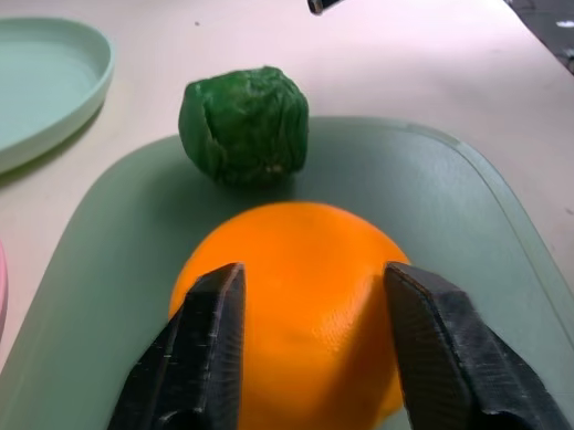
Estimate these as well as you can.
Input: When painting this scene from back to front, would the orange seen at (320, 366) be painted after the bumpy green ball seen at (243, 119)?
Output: yes
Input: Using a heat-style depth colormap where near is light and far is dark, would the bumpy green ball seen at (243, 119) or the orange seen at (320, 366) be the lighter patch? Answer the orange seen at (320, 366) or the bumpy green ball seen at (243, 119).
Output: the orange
